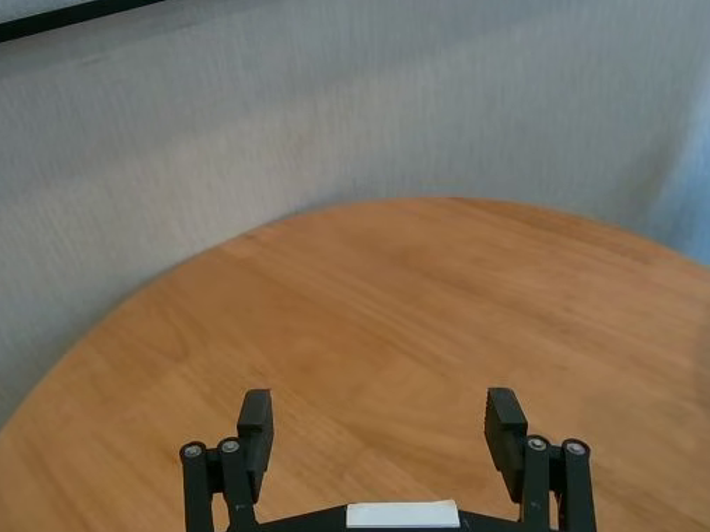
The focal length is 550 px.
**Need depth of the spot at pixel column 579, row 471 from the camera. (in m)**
approximately 0.134 metres

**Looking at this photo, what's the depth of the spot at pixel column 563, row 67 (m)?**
approximately 0.727 metres

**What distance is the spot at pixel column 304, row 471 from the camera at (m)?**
approximately 0.354 metres

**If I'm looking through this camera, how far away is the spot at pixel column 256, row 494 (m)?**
approximately 0.147 metres

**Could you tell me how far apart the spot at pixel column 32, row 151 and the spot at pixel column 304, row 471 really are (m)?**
approximately 0.320 metres

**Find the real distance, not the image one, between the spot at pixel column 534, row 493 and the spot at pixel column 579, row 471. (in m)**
approximately 0.016 metres

